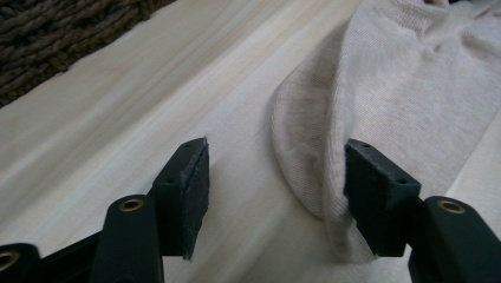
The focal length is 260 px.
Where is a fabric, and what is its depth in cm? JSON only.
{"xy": [395, 85], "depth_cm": 11.8}
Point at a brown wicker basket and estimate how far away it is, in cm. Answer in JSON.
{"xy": [54, 31], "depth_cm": 11.3}
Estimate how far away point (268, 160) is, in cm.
11.6
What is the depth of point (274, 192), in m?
0.11
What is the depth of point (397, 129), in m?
0.11
